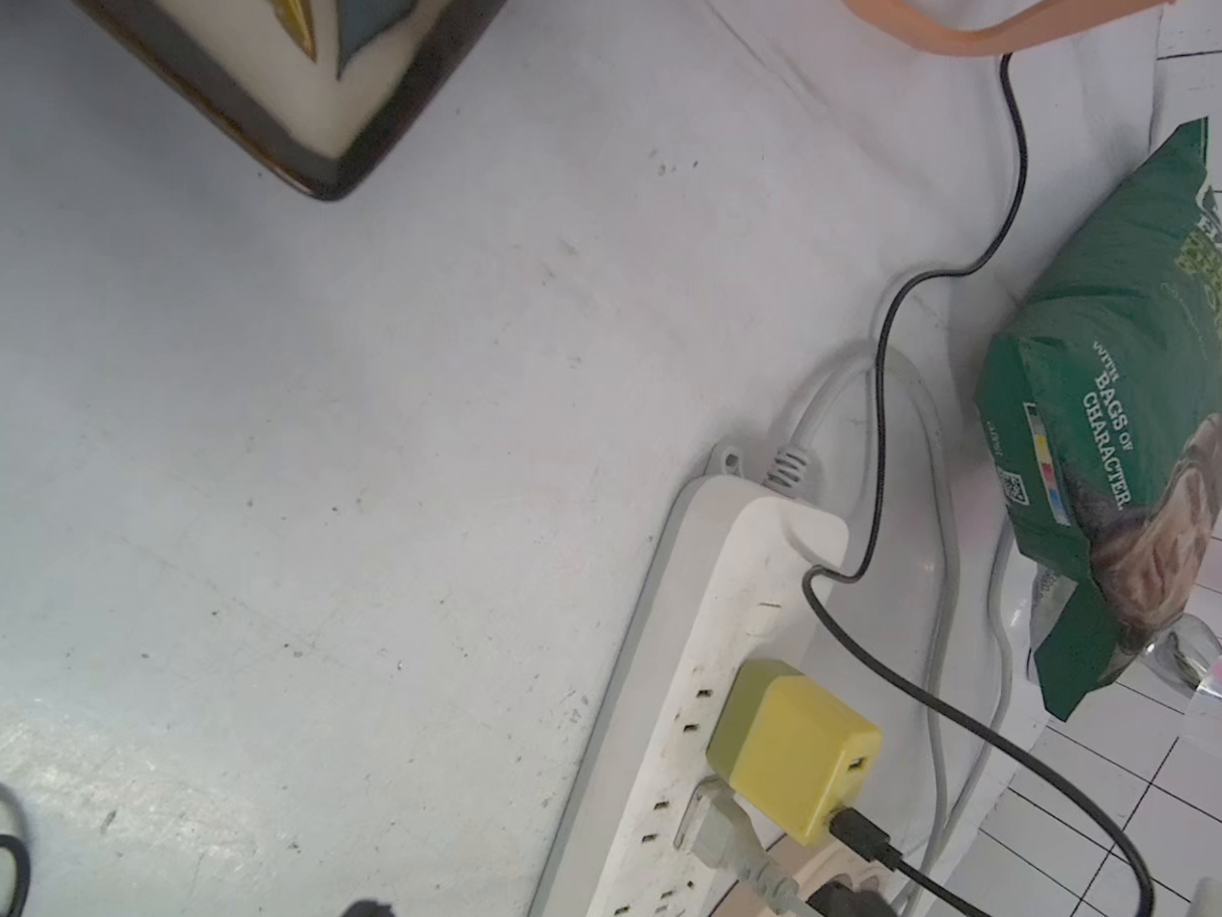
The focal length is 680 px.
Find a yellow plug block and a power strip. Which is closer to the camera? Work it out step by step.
Yellow plug block: at (793, 748), depth ~ 23.1 cm
Power strip: at (620, 907), depth ~ 26.3 cm
Compare the depths: 23.1 < 26.3
Answer: yellow plug block
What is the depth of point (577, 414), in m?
0.196
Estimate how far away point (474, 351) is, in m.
0.168
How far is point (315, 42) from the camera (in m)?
0.111
